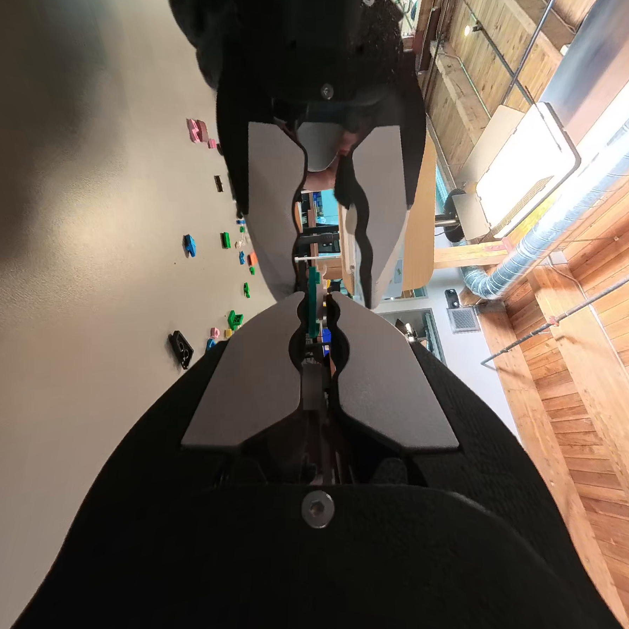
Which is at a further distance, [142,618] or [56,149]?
[56,149]

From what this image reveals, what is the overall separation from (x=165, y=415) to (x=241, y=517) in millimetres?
33

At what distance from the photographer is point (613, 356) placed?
2554 mm

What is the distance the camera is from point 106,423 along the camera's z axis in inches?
5.11

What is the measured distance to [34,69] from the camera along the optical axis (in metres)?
0.110

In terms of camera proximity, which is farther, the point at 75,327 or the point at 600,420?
the point at 600,420

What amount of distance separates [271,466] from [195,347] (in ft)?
0.551

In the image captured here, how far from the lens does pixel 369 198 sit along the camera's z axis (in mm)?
140

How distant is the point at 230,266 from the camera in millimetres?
318

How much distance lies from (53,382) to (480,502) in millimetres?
140

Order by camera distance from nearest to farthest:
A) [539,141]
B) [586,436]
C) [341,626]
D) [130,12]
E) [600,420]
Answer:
[341,626]
[130,12]
[539,141]
[600,420]
[586,436]

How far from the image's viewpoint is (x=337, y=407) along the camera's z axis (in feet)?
0.240

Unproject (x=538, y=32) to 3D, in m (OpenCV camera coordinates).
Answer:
(2.086, -2.627, 2.568)

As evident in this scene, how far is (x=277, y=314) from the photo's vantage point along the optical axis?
10.6 cm

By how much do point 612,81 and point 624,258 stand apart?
144.8cm

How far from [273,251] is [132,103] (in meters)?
0.131

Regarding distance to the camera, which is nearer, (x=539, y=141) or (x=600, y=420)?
(x=539, y=141)

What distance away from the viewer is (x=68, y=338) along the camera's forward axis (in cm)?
11.5

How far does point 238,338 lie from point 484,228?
973 mm

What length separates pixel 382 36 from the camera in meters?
0.125

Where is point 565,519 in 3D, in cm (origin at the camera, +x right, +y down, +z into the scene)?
(276.8, 225.3, 309.0)

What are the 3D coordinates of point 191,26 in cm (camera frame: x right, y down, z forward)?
(-6.2, -14.6, 14.4)

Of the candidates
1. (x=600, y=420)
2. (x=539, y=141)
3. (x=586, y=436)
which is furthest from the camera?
(x=586, y=436)
